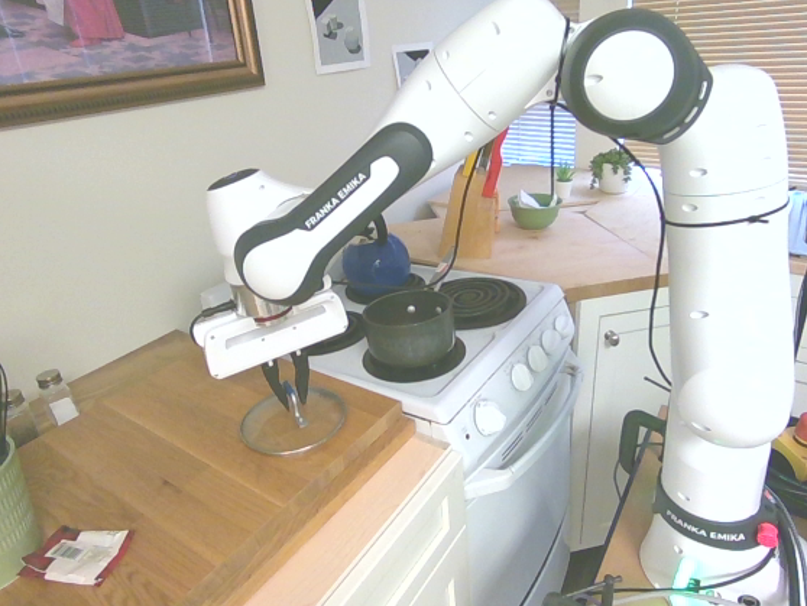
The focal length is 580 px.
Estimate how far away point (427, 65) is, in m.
0.581
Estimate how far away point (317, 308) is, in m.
0.811
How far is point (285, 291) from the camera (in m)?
0.623
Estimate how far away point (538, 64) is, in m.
0.546
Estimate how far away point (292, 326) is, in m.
0.799
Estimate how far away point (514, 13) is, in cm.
53.5
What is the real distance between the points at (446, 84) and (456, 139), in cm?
5.3
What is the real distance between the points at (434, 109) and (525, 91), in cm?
8.9
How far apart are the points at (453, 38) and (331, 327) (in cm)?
42.7
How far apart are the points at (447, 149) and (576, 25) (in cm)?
16.4
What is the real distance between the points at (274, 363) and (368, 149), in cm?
37.5
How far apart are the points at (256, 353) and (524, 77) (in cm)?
49.0
